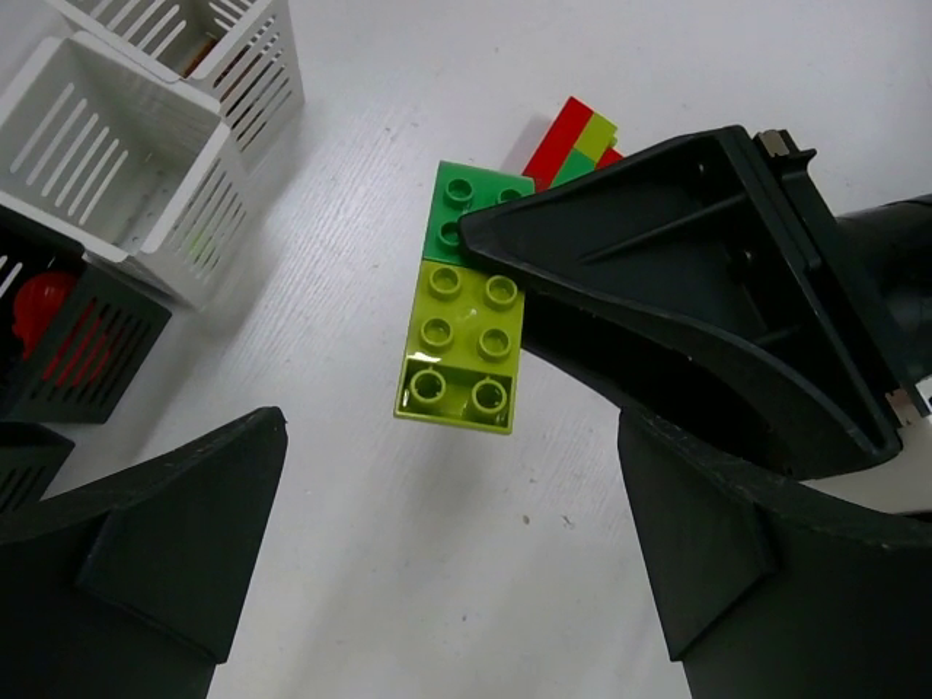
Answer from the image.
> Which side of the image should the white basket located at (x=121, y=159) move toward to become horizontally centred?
right
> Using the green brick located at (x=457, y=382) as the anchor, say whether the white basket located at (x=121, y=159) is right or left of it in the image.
left
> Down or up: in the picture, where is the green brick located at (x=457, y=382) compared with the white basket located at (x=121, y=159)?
down
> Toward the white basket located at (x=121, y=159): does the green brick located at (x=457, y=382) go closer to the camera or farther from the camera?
farther
